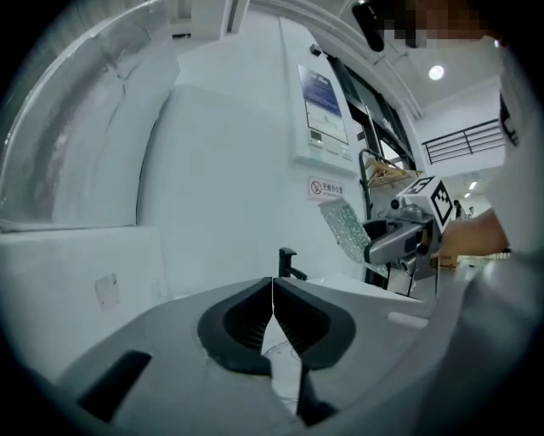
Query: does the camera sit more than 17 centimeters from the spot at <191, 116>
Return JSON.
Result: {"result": true}
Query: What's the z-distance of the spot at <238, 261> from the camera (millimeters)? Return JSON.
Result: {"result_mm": 441}
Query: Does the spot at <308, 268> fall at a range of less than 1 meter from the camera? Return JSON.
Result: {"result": true}
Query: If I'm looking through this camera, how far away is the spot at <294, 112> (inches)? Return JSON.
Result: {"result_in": 21.3}
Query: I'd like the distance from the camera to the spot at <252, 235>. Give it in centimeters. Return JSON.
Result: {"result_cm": 46.8}
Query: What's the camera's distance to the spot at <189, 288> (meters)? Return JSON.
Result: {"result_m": 0.367}
